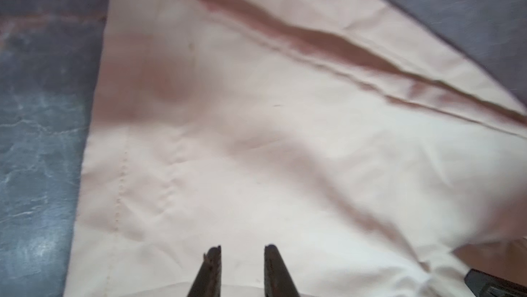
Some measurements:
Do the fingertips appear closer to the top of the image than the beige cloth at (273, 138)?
no
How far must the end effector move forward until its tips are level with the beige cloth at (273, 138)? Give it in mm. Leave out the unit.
82
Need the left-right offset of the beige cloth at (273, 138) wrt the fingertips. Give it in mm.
right 23
